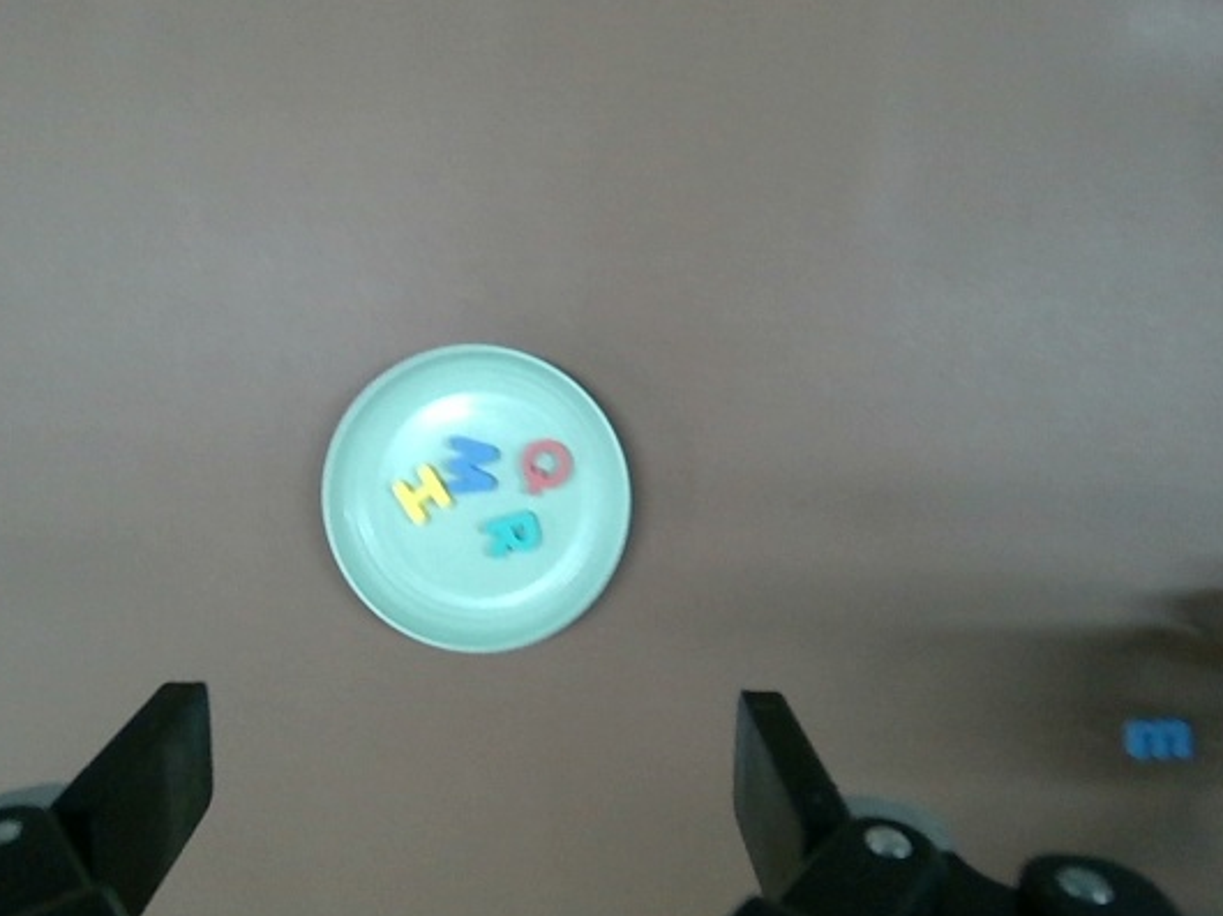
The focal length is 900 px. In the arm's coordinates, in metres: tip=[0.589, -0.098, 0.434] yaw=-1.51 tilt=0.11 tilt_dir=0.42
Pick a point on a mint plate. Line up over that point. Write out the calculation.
Mint plate: at (377, 561)
Going straight down, the gripper lands at: (542, 499)
Offset right in the image: about -0.112 m
Offset up in the image: about -0.040 m
Image right, in the arm's axes = (cos(yaw), sin(yaw)) = (cos(-1.51), sin(-1.51)) = (0.061, -0.998)
Image up, in the arm's axes = (-sin(yaw), cos(yaw)) = (0.998, 0.061)
Move = offset right * image right + offset up * image up = -0.112 * (0.061, -0.998) + (-0.040) * (0.998, 0.061) = (-0.047, 0.109) m
New position = tip + move = (0.589, -0.098) + (-0.047, 0.109) = (0.542, 0.011) m
Length of the move = sqrt((-0.047)^2 + 0.109^2) = 0.119 m
Lined up to begin with (within 0.02 m)? 0.119 >= 0.02, so no
